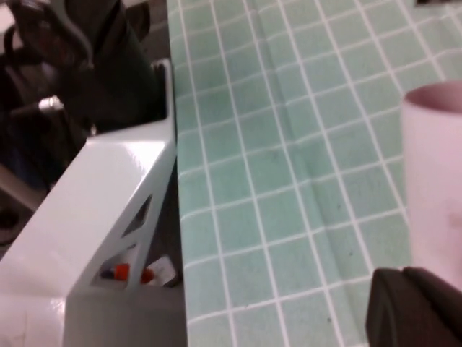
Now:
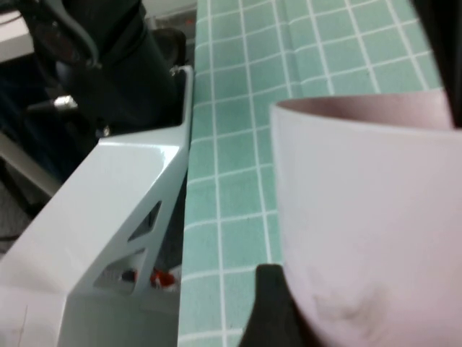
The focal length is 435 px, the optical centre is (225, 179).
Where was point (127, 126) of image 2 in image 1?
[111, 125]
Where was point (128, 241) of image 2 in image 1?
[122, 236]
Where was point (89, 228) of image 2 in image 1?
[83, 228]
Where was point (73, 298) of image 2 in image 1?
[72, 298]
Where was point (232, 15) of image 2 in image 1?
[202, 6]
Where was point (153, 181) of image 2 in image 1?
[143, 176]
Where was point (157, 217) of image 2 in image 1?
[148, 211]
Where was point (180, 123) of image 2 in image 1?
[165, 117]
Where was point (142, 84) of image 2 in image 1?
[124, 82]
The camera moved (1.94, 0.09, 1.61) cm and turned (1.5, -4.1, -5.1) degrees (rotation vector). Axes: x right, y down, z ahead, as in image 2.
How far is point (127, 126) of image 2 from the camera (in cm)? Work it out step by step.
In image 1: (111, 125)
Lens distortion: small
Without the rotation = (111, 125) rotated by (-1.5, 4.1, 5.1) degrees = (149, 129)
Parallax in x = 149 - 127 = 22 px
Pixels from centre = 149 - 225 = -76 px
Depth = (focal length × move right - pixels from centre × move ahead) / parallax = (435 × 1.94 - (-76) × 1.61) / 22 = (843.9 - (-122.36)) / 22 = 966.26 / 22 = 43.9 cm
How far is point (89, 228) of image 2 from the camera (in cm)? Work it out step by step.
In image 1: (83, 228)
Lens distortion: small
Without the rotation = (83, 228) rotated by (-1.5, 4.1, 5.1) degrees = (112, 227)
Parallax in x = 112 - 89 = 23 px
Pixels from centre = 112 - 225 = -113 px
Depth = (focal length × move right - pixels from centre × move ahead) / parallax = (435 × 1.94 - (-113) × 1.61) / 23 = (843.9 - (-181.93)) / 23 = 1025.83 / 23 = 44.6 cm
